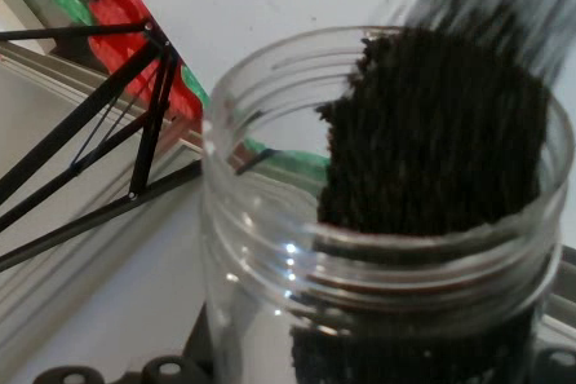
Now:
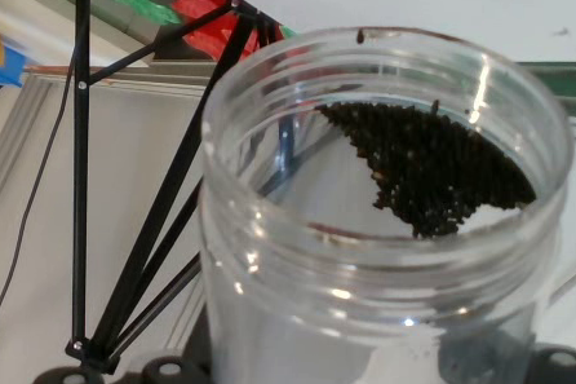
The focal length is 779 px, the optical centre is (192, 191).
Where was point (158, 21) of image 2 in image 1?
[71, 15]
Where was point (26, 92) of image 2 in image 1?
out of view
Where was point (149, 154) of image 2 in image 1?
[13, 141]
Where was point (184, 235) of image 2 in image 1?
[15, 229]
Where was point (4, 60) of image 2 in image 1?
out of view
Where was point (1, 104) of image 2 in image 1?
out of view
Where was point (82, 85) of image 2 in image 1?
out of view
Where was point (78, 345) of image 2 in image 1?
out of view
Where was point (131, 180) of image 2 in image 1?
out of view
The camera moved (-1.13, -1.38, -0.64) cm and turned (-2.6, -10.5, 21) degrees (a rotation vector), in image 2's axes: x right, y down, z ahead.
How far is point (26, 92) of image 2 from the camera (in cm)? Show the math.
Match in image 1: out of view, so can't triangulate
Estimated depth ≈ 262.9 cm
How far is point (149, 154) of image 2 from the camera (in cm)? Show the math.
Match in image 1: (13, 141)
Lens distortion: small
Corrected for the turn = (13, 141) rotated by (2.6, 10.5, -21) degrees = (143, 148)
Disparity in x = 143 − 149 = -6 px, too small to triangulate
Estimated depth ≈ 164.3 cm
